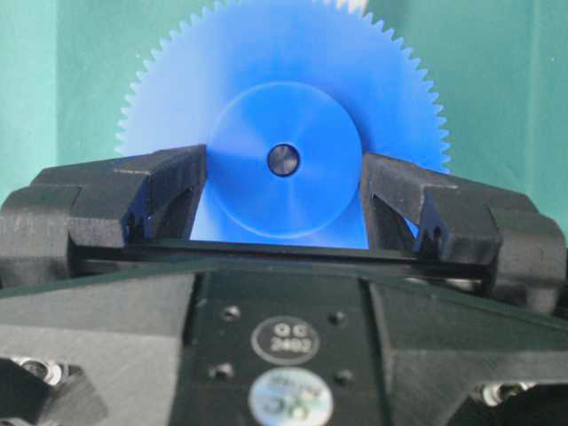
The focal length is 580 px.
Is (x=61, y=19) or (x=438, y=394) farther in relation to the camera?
(x=61, y=19)

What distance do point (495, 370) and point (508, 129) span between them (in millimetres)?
242

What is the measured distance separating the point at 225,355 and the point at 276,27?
121mm

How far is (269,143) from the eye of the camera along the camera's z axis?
178mm

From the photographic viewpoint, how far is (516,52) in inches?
11.60

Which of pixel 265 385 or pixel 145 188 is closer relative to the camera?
pixel 265 385

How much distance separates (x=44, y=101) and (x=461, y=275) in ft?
0.763

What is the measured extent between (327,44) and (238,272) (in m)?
0.101

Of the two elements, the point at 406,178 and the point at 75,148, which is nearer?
the point at 406,178

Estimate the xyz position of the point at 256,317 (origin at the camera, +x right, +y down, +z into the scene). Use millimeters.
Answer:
(-4, 15, 88)

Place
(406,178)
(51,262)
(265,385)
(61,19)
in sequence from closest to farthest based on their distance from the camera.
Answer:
1. (265,385)
2. (51,262)
3. (406,178)
4. (61,19)

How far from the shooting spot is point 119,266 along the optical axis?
0.394 feet

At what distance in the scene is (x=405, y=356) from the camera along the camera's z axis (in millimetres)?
84

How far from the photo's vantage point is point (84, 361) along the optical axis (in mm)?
85

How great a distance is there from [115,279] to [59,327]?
14mm

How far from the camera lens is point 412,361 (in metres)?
0.084

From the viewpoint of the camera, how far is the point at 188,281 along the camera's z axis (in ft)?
0.318

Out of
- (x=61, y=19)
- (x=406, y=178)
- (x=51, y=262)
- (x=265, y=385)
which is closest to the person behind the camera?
(x=265, y=385)

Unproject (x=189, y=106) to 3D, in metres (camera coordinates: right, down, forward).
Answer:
(-0.028, -0.035, 0.176)

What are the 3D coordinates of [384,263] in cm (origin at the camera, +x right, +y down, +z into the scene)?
(2.3, 0.9, 12.9)

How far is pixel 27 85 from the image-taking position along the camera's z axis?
28.0 centimetres

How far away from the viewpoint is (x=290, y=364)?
0.259ft

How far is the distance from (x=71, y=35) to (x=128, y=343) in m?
0.236
